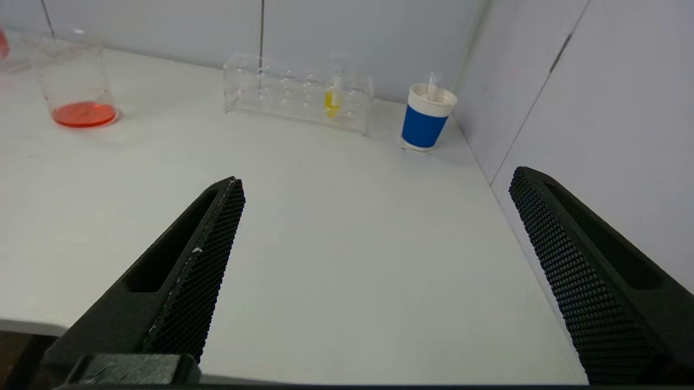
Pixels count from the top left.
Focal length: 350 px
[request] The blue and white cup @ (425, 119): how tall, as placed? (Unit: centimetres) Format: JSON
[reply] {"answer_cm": 8.7}
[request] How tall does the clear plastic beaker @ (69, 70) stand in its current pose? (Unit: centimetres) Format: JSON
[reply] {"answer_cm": 10.2}
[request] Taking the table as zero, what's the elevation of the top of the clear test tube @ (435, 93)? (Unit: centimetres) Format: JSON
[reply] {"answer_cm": 10.8}
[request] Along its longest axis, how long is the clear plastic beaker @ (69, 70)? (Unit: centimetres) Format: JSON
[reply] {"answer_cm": 10.8}
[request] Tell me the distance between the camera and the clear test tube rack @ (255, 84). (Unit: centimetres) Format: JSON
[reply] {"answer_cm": 63.3}
